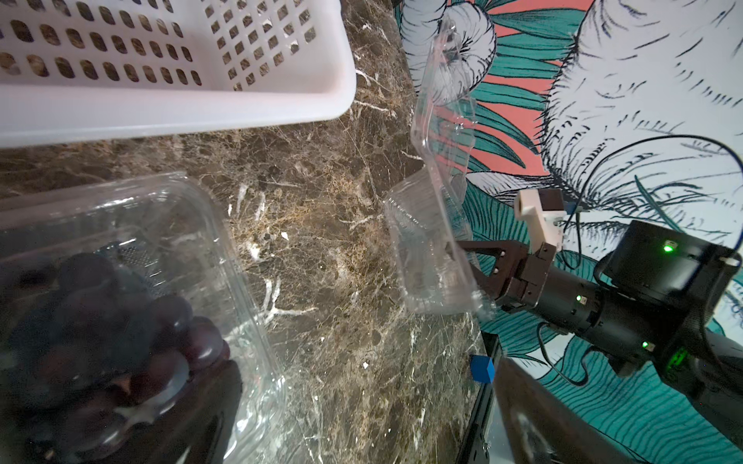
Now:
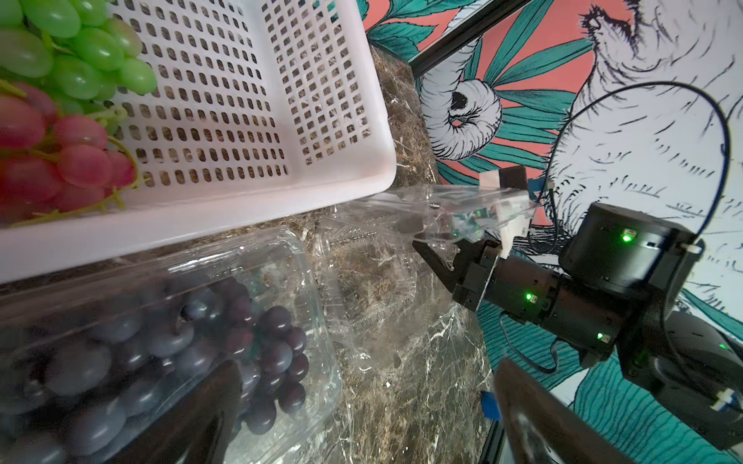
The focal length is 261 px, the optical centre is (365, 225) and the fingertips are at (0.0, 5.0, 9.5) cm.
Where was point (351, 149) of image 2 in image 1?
[292, 62]
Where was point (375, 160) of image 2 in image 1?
[325, 75]
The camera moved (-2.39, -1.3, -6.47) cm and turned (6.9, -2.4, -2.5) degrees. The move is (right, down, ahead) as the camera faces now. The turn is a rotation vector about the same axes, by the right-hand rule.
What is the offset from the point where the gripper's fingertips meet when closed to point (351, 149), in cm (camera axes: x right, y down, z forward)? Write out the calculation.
In image 1: (292, 62)
Lens distortion: small
Without the rotation = (292, 62) rotated by (-6.9, 2.4, 2.5) degrees = (314, 102)
Parallax in y = 102 - 149 = -47 px
Pixels from centre = 102 - 225 = -123 px
Depth = (focal length · move down - pixels from centre · move ahead) / parallax = (261 · (-1.3) - (-123) · (-6.47)) / (-47) = (-339.3 - 795.81) / (-47) = -1135.11 / (-47) = 24.2 cm
Right of the camera ≈ -1.2 cm
Down from the camera ≈ -6.6 cm
From the fingertips = (right, down, depth) - fingertips = (-1.2, -6.6, 24.2) - (0.0, 5.0, 9.5) = (-1.2, -11.6, 14.7) cm
Between the fingers? no
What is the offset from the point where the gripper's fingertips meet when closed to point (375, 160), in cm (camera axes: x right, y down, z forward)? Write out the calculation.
In image 1: (325, 75)
Lens distortion: small
Without the rotation = (325, 75) rotated by (-6.9, 2.4, 2.5) degrees = (344, 114)
Parallax in y = 114 - 160 = -46 px
Pixels from centre = 114 - 225 = -111 px
Depth = (focal length · move down - pixels from centre · move ahead) / parallax = (261 · (-1.3) - (-111) · (-6.47)) / (-46) = (-339.3 - 718.17) / (-46) = -1057.47 / (-46) = 23.0 cm
Right of the camera ≈ 0.9 cm
Down from the camera ≈ -5.3 cm
From the fingertips = (right, down, depth) - fingertips = (0.9, -5.3, 23.0) - (0.0, 5.0, 9.5) = (0.9, -10.3, 13.5) cm
Between the fingers? no
